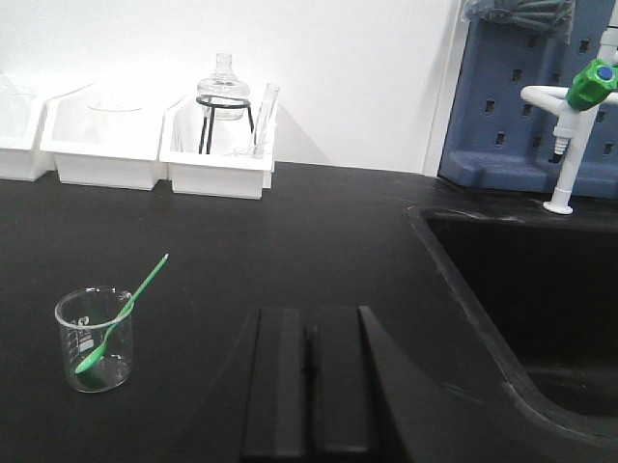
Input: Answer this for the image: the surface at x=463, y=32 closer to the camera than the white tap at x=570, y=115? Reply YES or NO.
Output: NO
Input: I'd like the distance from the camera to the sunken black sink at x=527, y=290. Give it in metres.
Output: 0.783
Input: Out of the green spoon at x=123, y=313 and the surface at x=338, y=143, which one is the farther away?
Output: surface at x=338, y=143
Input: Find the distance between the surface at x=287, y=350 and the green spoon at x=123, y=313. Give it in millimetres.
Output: 271
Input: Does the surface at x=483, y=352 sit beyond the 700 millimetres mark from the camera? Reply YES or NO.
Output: NO
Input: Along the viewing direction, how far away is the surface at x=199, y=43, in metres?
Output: 0.817
